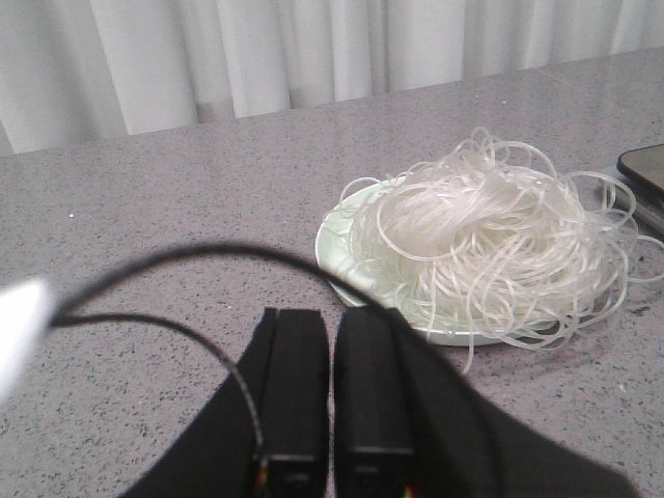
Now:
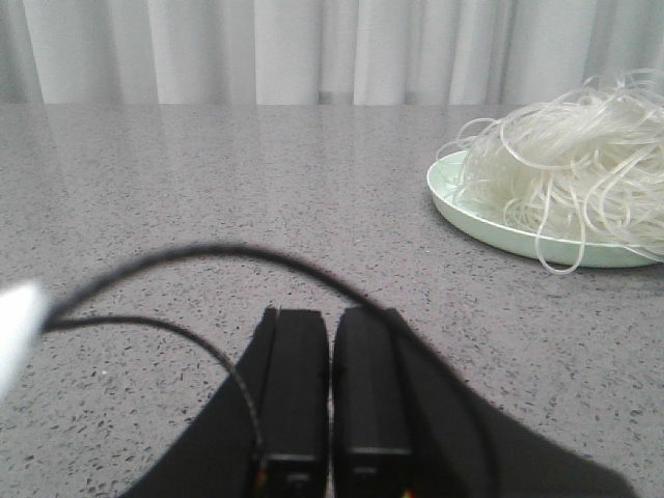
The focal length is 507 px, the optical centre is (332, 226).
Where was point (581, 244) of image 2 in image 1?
[470, 335]
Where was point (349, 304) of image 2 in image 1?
hidden
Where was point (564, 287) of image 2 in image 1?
hidden
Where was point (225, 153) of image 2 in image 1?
[98, 228]
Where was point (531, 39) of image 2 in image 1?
[407, 19]
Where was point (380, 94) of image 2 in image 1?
[262, 101]
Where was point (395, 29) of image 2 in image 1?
[264, 31]
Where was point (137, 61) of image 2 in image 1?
out of view
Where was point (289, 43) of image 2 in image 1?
[150, 63]
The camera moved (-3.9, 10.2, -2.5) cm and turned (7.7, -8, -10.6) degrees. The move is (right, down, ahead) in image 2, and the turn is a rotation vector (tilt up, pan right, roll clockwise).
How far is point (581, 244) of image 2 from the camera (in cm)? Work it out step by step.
Same point in image 1: (470, 335)
Lens distortion: small
Without the rotation = (470, 335) rotated by (-7.7, 8, 10.6) degrees = (526, 449)
Shift in y = 449 - 244 = 205 px
Pixels from centre = 449 - 226 = 223 px
Depth = (focal length · move down - pixels from centre · move ahead) / shift = (507 · 10.2 - 223 · (-2.5)) / 205 = (5171.4 - (-557.5)) / 205 = 5728.9 / 205 = 27.9 cm
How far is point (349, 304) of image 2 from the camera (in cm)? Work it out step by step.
Same point in image 1: hidden, so can't triangulate
Estimated depth ≈ 26.5 cm
